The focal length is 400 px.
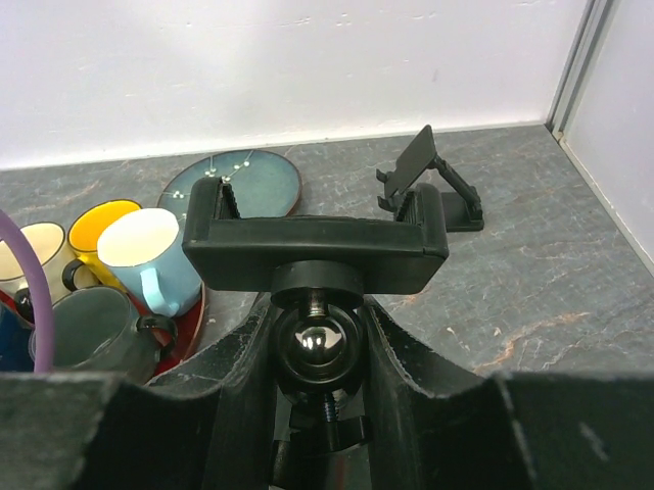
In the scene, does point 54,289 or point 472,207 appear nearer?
point 54,289

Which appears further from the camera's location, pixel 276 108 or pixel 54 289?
pixel 276 108

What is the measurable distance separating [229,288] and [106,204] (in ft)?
1.419

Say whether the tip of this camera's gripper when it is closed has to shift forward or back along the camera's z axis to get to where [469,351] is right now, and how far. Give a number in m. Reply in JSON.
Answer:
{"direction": "forward", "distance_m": 0.256}

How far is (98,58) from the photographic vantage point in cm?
62.1

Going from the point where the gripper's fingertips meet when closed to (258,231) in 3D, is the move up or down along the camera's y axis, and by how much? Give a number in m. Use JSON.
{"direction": "up", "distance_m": 0.025}

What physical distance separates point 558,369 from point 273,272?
37.5cm

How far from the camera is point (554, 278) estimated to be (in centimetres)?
45.4

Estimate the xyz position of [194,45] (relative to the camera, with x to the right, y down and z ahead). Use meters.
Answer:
(-0.200, -0.308, 0.608)

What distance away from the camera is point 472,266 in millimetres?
477

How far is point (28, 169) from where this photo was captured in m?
0.726

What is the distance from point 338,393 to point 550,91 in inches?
28.56

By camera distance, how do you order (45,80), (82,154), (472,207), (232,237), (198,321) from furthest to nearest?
1. (82,154)
2. (45,80)
3. (472,207)
4. (198,321)
5. (232,237)

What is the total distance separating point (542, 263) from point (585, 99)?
0.324m

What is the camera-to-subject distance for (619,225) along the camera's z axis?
1.630ft

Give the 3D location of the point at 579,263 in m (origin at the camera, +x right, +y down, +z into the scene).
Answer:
(0.298, 0.021, 0.464)

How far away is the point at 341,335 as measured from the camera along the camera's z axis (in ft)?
0.362

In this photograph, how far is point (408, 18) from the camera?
0.579 m

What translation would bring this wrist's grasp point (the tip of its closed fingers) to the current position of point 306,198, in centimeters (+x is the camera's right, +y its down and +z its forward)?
(-2.6, -9.1, 44.4)

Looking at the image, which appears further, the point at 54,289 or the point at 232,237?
the point at 54,289

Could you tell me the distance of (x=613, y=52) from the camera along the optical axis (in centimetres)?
54.4

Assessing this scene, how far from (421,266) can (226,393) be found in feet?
0.243

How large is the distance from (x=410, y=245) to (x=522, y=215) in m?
0.478

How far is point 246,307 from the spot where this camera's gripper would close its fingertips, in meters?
0.337

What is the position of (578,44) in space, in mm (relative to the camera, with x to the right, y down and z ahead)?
(380, -303, 592)

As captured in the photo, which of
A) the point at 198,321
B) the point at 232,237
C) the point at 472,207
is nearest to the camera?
the point at 232,237

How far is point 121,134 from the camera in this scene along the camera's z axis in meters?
0.714
